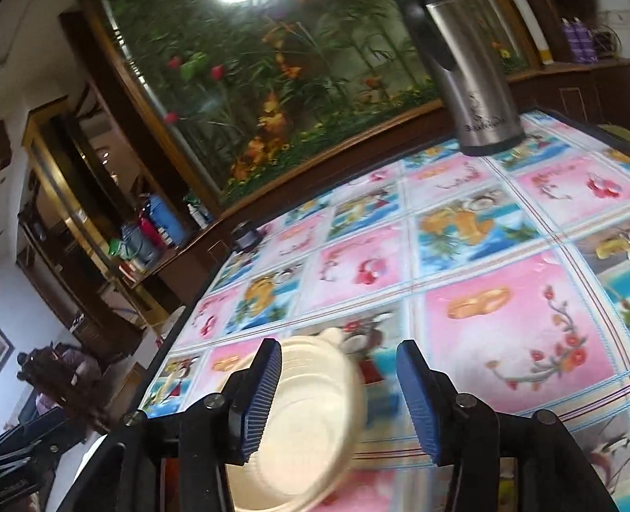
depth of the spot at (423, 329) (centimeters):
21.0
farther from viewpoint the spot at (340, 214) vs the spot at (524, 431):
spot at (340, 214)
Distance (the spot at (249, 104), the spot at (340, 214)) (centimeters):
105.7
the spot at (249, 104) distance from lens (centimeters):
123.9
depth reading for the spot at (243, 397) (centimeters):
8.0
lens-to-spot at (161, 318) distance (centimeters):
209.7
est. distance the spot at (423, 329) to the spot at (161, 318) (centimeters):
236.5
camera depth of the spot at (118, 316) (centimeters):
320.8
